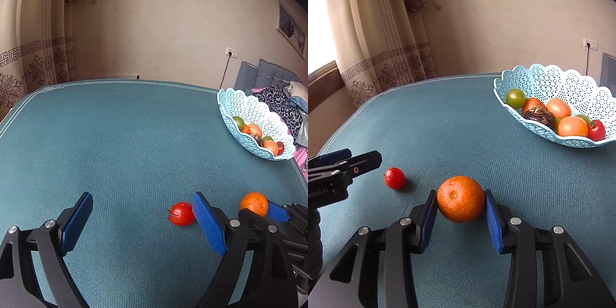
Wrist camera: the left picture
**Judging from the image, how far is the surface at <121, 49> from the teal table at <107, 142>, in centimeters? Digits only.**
122.0

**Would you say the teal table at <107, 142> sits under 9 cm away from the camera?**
no

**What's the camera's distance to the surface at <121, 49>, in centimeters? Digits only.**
101.1

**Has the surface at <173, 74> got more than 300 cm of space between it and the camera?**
no

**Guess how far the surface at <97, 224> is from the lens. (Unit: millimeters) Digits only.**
132

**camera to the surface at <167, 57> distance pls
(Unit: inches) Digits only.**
45.0

